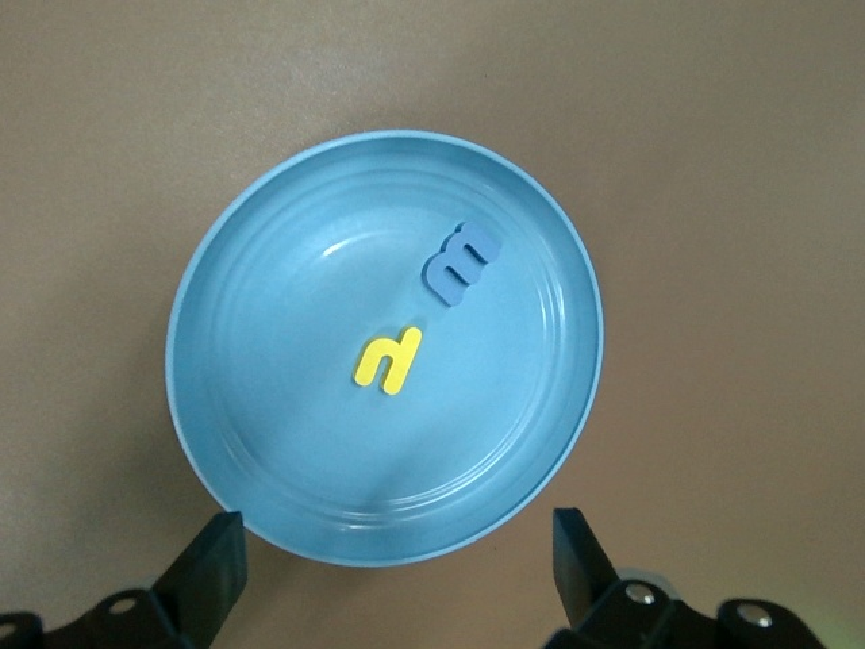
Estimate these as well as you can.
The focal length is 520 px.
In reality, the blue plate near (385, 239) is 193 millimeters wide.
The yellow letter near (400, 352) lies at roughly 242 millimeters from the camera.
